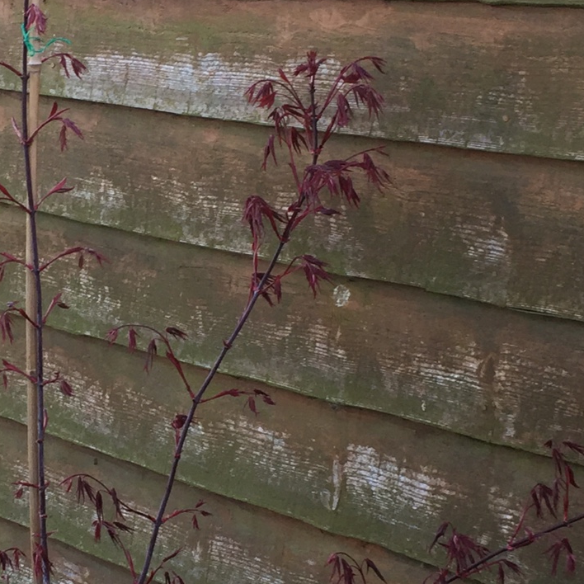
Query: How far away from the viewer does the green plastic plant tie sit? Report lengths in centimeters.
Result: 114.9
